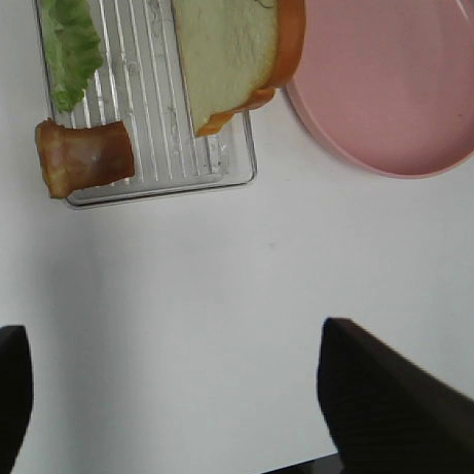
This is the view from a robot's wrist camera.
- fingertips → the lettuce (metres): 0.298
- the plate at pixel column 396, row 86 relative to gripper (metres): right 0.192 / up 0.028 / forward 0.336
